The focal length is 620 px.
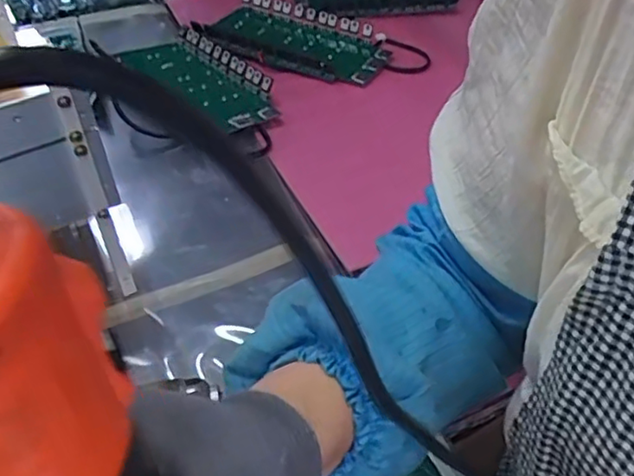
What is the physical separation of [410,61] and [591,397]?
2.676 ft

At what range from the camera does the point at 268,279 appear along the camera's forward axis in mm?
618

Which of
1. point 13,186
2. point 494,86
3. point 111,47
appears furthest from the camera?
point 111,47

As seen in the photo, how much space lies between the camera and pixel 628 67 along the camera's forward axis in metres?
0.21

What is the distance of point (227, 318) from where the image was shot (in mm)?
599

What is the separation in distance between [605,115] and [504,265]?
10.9 centimetres

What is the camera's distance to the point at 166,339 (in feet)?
1.91

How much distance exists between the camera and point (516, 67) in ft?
0.87

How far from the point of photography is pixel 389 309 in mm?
306

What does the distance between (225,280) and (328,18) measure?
23.38 inches

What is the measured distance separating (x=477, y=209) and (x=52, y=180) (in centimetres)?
35.8

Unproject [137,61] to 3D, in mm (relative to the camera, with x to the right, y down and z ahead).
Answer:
(-261, -261, 934)

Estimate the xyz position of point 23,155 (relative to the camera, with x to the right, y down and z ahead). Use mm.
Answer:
(-220, -63, 491)

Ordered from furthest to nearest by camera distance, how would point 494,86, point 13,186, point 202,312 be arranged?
point 202,312 > point 13,186 > point 494,86

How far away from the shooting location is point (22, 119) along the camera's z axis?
467 millimetres

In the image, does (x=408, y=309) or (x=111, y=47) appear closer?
(x=408, y=309)

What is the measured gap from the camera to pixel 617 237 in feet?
0.65

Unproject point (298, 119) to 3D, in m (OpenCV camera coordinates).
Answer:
(-0.023, -0.156, 0.819)

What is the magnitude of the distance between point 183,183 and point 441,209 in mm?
456

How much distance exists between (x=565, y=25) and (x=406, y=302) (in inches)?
5.85

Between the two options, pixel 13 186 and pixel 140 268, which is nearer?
pixel 13 186

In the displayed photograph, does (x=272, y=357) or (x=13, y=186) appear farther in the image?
(x=13, y=186)

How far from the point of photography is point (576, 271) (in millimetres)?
233
